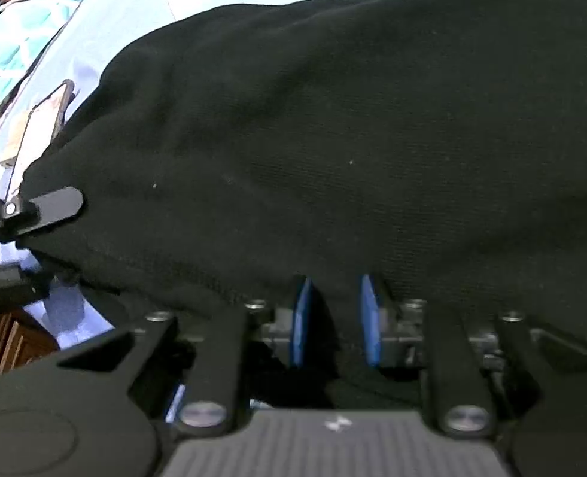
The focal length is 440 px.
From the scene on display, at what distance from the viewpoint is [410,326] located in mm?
98

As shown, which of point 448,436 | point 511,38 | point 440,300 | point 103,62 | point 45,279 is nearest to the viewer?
point 448,436

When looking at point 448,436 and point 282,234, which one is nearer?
point 448,436

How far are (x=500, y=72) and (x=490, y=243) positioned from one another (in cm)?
6.7

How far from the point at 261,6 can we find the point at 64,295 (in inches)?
8.51

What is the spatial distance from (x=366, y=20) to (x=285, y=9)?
6.5 centimetres

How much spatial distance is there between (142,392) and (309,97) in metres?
0.152

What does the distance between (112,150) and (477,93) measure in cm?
18.6

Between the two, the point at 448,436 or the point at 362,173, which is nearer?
the point at 448,436

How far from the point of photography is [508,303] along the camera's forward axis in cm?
11.7

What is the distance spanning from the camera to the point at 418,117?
0.518 feet

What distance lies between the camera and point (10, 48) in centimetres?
61.8

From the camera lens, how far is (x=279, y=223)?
0.162m

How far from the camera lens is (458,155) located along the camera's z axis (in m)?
0.143

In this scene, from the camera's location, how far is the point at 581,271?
0.110 m

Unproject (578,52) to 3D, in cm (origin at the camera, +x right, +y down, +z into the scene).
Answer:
(10.2, -6.4, 12.6)

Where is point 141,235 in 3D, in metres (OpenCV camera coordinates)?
(-0.065, 0.000, 0.184)

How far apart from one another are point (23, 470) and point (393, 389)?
98 mm

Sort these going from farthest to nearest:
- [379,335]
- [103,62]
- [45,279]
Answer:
[103,62]
[45,279]
[379,335]

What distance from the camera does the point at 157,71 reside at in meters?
0.246

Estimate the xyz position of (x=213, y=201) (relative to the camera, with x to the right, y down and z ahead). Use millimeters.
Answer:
(-35, -15, 192)

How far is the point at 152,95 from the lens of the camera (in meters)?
0.239

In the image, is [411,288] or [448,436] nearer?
[448,436]
